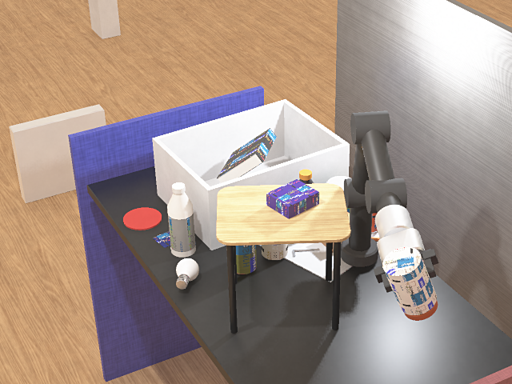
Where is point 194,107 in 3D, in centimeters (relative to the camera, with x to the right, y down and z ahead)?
(-17.3, -23.8, 270.0)

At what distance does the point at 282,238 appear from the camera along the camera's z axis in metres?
1.904

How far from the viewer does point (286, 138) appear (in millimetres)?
2636

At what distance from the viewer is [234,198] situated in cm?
203.7

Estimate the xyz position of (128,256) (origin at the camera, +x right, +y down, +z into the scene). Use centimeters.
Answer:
(-37.7, 19.0, 283.2)

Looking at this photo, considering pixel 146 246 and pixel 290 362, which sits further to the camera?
pixel 146 246

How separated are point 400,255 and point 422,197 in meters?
0.921

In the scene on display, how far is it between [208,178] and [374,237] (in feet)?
1.656

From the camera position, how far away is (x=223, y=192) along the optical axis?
2.057 metres

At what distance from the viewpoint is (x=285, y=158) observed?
8.736 ft

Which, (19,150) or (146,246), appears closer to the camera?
(146,246)

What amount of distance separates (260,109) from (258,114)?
14 millimetres

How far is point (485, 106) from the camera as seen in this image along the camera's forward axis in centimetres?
224.0

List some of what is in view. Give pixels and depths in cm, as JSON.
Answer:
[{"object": "bottle", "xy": [181, 222], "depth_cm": 223.1}, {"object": "box", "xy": [293, 198], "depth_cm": 197.1}]

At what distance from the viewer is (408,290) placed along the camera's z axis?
1684mm

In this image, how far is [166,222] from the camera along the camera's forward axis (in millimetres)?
2411

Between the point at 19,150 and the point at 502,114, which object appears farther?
the point at 19,150

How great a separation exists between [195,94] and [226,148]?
2.225 meters
